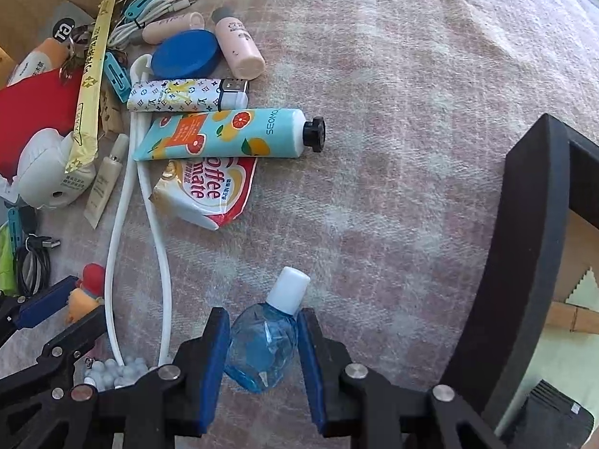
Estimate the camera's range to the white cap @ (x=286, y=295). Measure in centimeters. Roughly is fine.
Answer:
12 centimeters
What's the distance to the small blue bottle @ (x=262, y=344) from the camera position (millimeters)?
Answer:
113 millimeters
